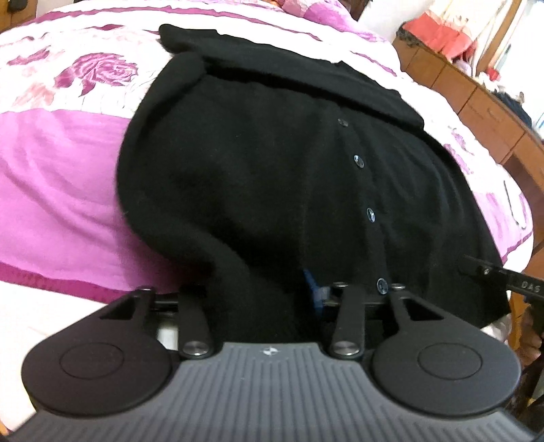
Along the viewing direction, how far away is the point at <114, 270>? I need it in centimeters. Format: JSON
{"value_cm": 10.7}
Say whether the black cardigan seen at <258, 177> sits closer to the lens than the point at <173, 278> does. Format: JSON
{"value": false}
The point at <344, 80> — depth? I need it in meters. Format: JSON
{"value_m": 0.311}
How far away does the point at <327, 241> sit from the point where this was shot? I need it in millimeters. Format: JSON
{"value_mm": 156}
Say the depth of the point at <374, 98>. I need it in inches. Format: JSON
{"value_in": 12.4}
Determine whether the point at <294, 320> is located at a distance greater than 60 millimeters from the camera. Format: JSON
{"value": true}
